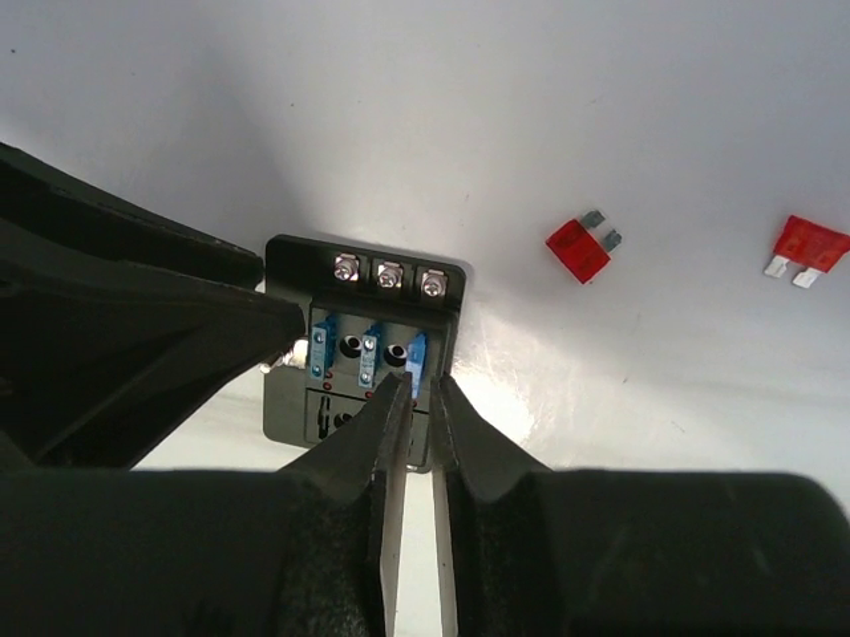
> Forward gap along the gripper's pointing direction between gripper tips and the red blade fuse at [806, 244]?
Around 3.4 cm forward.
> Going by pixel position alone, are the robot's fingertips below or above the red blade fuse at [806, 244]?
The robot's fingertips appear below the red blade fuse at [806, 244] in the photo.
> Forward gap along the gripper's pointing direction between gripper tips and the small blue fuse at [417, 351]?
Around 1.9 cm forward.
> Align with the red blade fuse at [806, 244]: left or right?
Pretty sure it's right.
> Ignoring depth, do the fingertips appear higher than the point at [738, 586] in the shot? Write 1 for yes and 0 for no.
1.
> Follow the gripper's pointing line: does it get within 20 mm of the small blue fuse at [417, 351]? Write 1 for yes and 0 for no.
1
